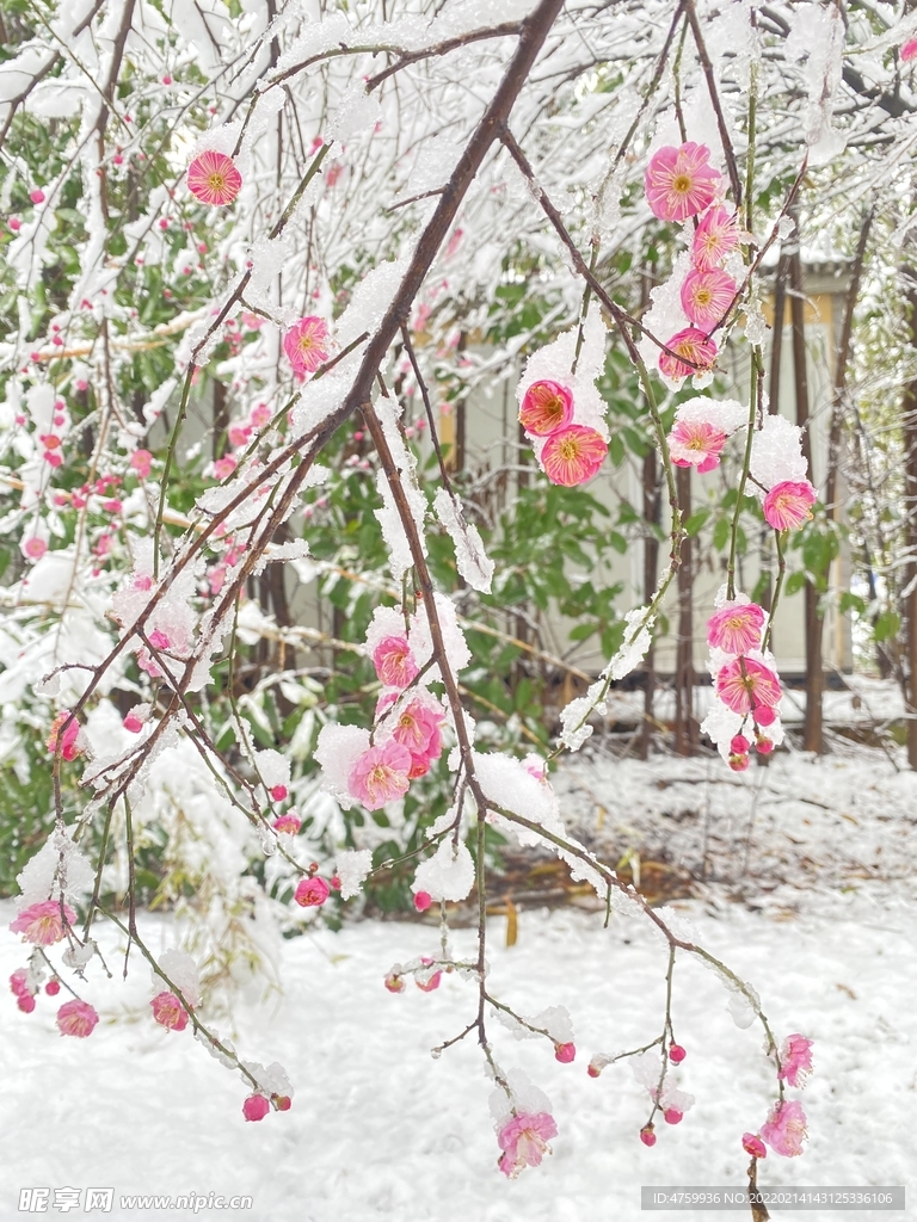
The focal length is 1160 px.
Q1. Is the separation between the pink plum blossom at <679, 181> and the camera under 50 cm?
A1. Yes.

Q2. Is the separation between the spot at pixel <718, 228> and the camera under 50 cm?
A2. Yes.

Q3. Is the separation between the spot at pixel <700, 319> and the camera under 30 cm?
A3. No.

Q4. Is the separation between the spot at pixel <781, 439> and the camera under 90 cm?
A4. Yes.

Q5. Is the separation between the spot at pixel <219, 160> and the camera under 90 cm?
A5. Yes.

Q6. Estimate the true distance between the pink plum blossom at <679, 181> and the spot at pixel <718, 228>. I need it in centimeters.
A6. 2.2

